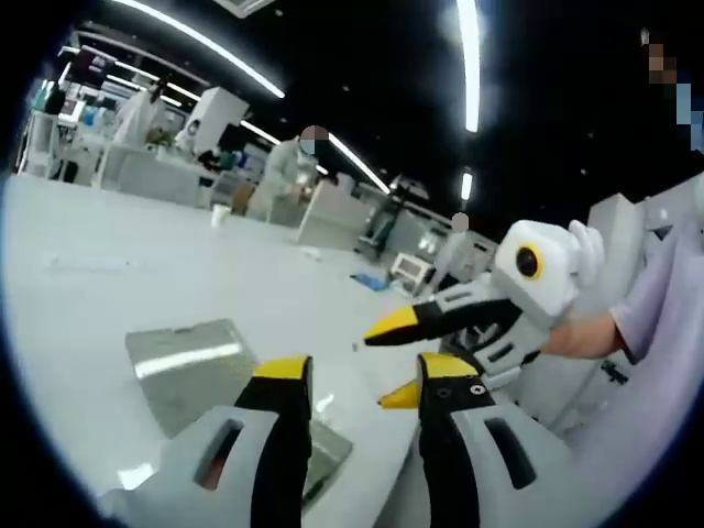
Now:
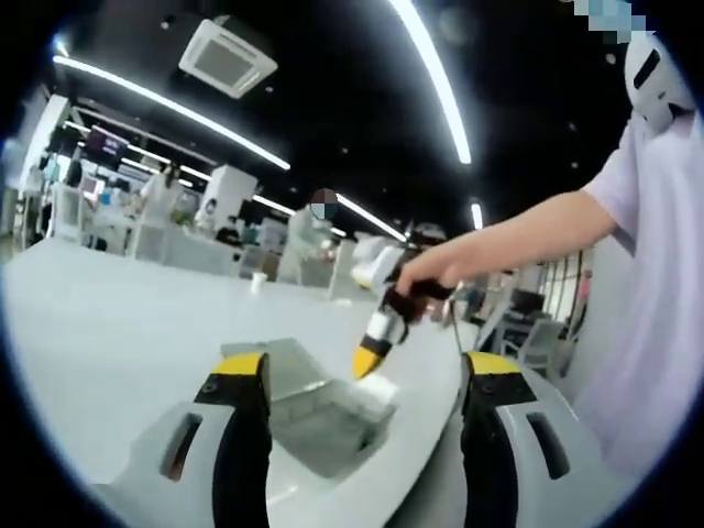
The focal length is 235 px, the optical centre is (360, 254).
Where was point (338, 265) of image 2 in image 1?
[312, 206]
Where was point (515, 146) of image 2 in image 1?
[527, 131]
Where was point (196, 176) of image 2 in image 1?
[186, 96]
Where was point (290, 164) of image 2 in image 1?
[285, 93]
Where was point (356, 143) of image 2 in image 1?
[360, 83]
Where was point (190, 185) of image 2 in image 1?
[179, 104]
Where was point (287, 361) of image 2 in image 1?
[215, 358]
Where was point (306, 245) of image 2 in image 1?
[282, 181]
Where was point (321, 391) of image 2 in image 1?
hidden
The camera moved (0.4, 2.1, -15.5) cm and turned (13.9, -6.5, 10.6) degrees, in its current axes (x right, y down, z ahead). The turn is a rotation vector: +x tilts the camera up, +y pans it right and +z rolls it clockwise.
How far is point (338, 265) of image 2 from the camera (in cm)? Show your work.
In image 1: (312, 206)
Lens distortion: small
Corrected for the turn = (312, 206) rotated by (-13.9, 6.5, -10.6) degrees = (337, 271)
Disparity in y = 271 − 265 = 6 px, too small to triangulate
Depth ≈ 136.7 cm
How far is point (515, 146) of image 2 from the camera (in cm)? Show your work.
In image 1: (527, 131)
Lens distortion: too large to triangulate
Depth ≈ 225.7 cm
